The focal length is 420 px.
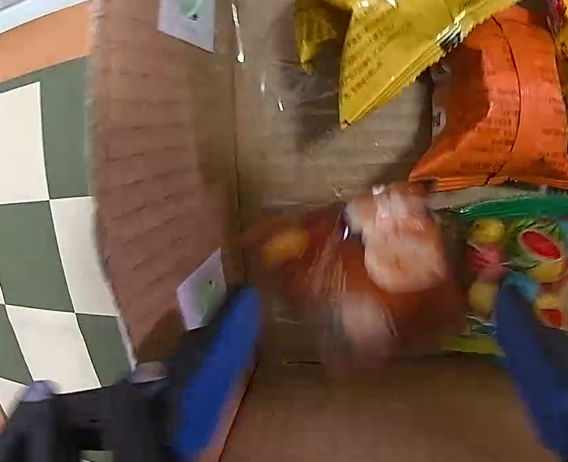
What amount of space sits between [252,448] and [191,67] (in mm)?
157

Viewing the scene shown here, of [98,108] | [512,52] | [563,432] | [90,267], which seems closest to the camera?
[563,432]

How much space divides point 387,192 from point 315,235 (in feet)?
0.116

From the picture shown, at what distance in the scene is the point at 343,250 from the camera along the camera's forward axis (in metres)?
0.172

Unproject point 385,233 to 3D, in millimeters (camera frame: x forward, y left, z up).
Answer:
(168, -42, -1)

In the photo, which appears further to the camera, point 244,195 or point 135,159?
point 244,195

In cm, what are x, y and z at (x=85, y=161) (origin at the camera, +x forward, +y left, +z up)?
(22.6, 12.2, 3.7)

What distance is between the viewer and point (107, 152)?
0.102 m

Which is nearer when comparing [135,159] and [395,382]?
[135,159]

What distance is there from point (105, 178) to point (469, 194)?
14.6 cm

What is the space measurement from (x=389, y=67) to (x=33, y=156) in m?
0.231

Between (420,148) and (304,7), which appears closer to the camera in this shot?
(304,7)

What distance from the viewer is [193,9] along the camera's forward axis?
0.137 meters

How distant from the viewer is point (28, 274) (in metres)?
0.257

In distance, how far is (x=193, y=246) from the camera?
15.4 cm

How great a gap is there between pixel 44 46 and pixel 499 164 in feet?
0.875

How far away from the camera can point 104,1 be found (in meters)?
0.088

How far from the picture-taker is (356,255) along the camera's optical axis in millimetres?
171

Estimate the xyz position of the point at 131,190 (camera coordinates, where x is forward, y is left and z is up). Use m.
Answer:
(0.114, 0.045, 0.010)

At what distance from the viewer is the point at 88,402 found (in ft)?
0.248

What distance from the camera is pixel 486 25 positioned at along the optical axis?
0.418 ft

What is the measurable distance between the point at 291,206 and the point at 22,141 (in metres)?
0.190

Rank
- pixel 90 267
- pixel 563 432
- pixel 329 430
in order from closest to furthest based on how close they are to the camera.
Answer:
pixel 563 432, pixel 329 430, pixel 90 267
